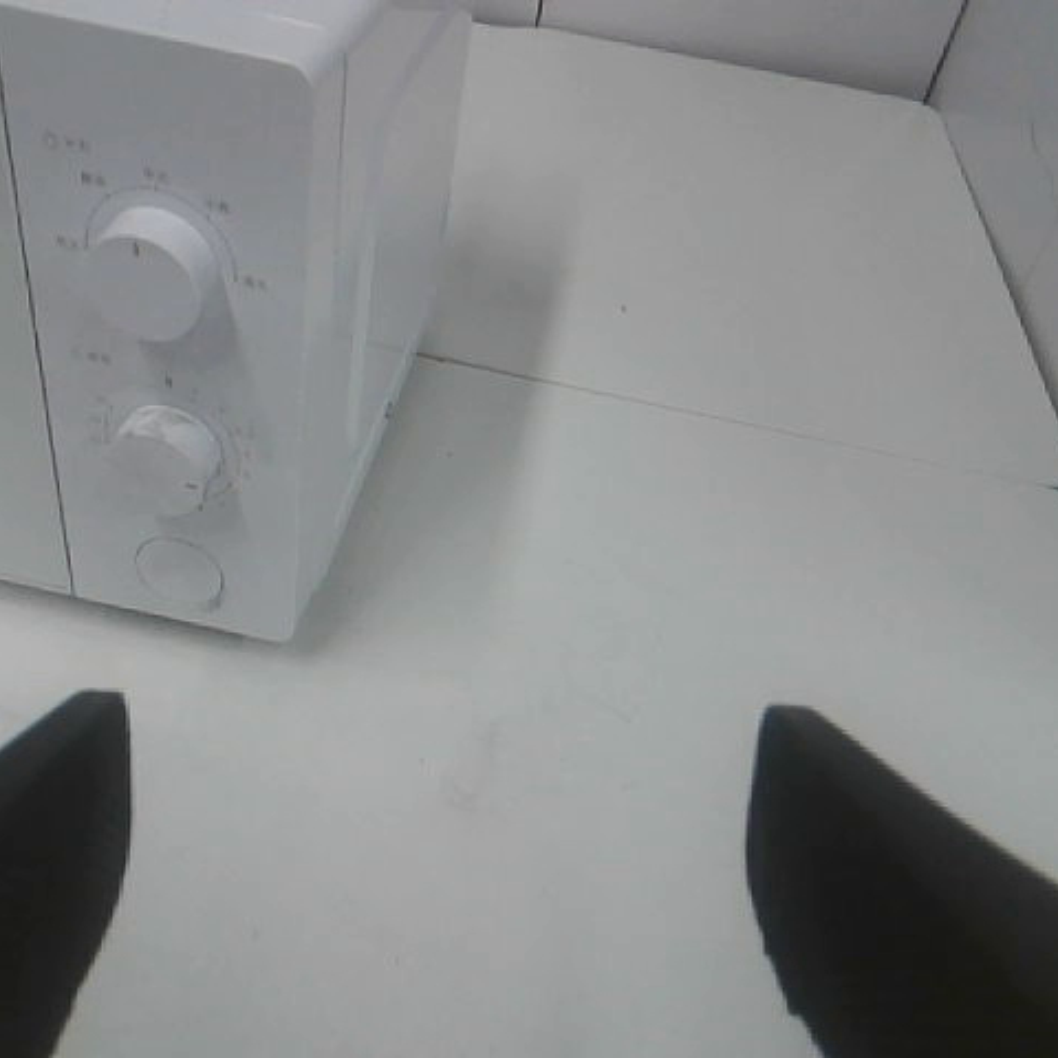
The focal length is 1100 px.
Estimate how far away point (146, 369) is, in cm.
36.5
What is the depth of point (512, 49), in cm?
95.8
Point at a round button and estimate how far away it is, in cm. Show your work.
Position in the image: (177, 571)
Opposite edges: (134, 563), (221, 580)
Size in pixels = sqrt((221 - 134)^2 + (580 - 563)^2) = 89 px
Physical size: about 3.4 cm
Distance = focal length * physical size / size in pixels = 1100 * 3.4 / 89 = 42.0 cm
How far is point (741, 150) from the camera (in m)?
0.839
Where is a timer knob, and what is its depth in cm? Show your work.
Position in the image: (153, 265)
Opposite edges: (119, 326), (181, 217)
Size in pixels = sqrt((181 - 119)^2 + (326 - 217)^2) = 125 px
Physical size: about 3.8 cm
Distance = focal length * physical size / size in pixels = 1100 * 3.8 / 125 = 33.4 cm
